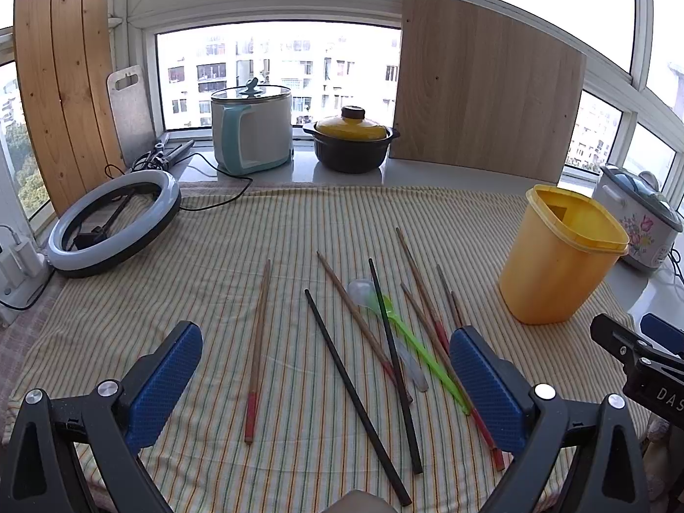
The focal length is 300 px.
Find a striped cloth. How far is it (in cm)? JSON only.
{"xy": [232, 491], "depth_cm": 16.2}
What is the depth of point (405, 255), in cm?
39.6
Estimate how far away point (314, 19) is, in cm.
55.3
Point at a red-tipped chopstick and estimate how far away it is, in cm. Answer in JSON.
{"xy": [268, 265], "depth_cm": 35.9}
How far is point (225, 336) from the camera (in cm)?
28.2
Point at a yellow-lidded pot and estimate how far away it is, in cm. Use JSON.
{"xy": [350, 126], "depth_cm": 55.0}
